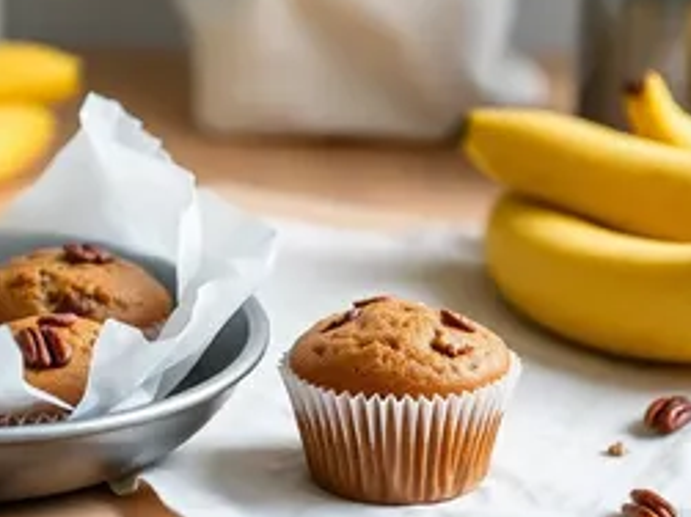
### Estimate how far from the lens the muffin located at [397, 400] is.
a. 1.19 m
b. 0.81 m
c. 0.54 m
a

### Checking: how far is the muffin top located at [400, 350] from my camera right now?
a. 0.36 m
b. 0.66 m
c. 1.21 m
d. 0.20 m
c

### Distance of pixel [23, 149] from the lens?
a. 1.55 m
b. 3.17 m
a

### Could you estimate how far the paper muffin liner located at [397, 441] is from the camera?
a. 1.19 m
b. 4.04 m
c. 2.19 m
a

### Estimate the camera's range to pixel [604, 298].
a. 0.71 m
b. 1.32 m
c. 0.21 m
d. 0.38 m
b

